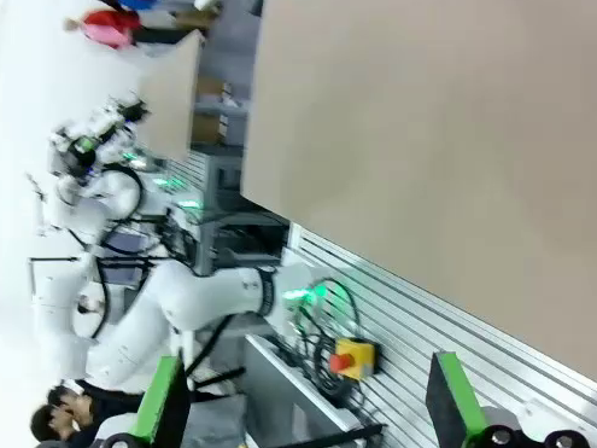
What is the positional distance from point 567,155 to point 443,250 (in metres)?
0.22

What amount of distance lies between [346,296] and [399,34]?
590 millimetres

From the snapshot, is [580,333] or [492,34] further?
[492,34]

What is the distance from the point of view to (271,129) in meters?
1.06

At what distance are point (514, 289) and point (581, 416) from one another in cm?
24.5

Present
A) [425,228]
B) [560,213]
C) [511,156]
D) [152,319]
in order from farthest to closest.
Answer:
[152,319]
[425,228]
[511,156]
[560,213]

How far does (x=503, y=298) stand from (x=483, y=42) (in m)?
0.33

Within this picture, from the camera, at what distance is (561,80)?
16.23 inches

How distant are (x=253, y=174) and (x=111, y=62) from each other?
4260 mm

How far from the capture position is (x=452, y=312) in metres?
0.71

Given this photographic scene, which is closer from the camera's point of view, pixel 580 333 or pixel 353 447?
pixel 580 333

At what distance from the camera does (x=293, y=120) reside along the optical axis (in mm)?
962

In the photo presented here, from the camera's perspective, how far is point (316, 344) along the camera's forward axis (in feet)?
3.49

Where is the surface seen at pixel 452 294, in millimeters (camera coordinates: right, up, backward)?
(205, -91, -553)

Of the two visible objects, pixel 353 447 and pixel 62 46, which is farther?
pixel 62 46

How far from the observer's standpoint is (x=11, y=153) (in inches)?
162.92

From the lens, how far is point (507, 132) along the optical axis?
482 millimetres

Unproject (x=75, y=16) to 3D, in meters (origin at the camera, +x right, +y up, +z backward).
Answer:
(-2.439, 2.318, -4.031)

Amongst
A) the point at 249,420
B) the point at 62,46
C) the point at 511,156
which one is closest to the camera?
the point at 511,156

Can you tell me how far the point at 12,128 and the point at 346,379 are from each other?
15.509ft

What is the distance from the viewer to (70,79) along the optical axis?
4265 mm

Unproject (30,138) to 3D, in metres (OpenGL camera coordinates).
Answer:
(-2.982, 0.992, -4.213)

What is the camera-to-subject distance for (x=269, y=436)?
4.002 ft
